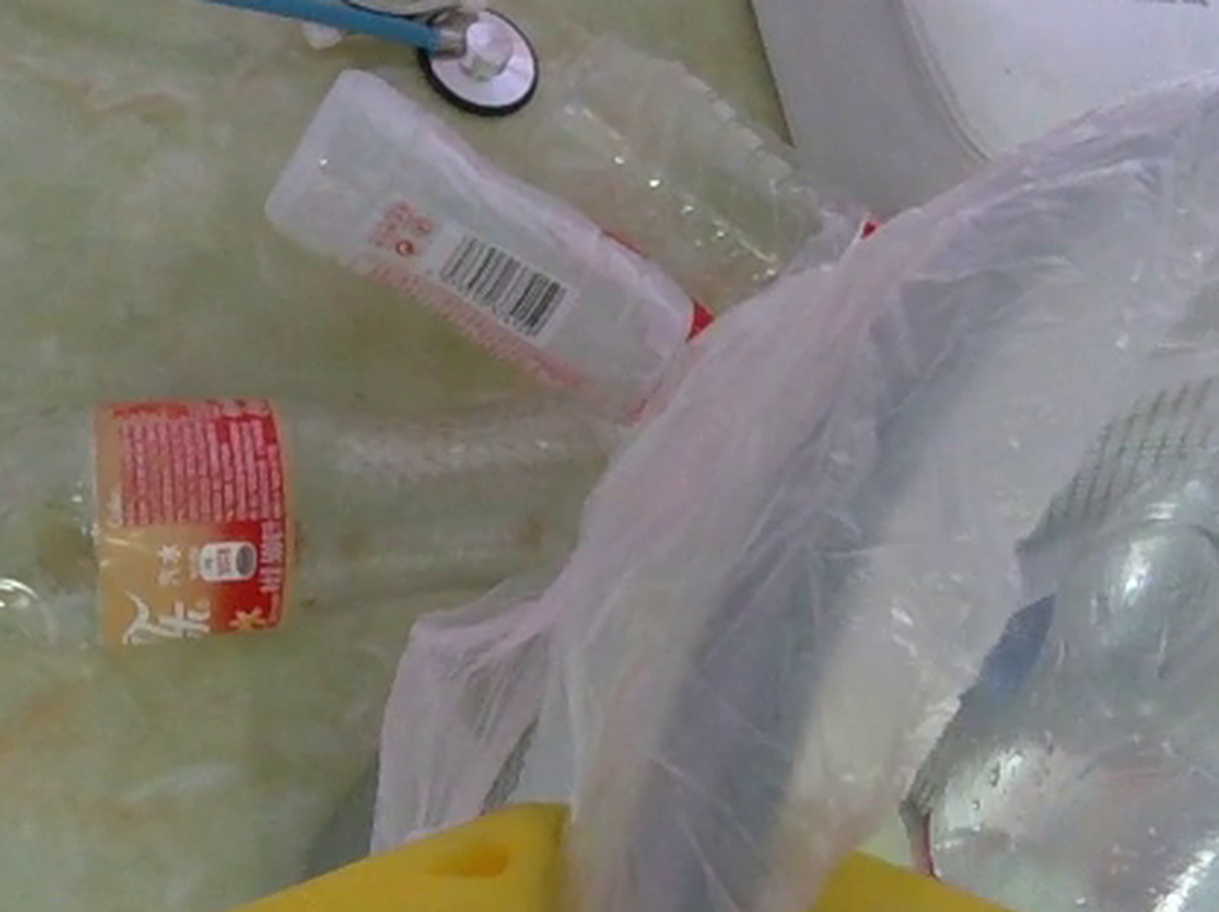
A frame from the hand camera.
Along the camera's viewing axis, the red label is 280 mm out.
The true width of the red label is 44 mm.
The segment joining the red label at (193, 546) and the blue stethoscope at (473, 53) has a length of 220 mm.
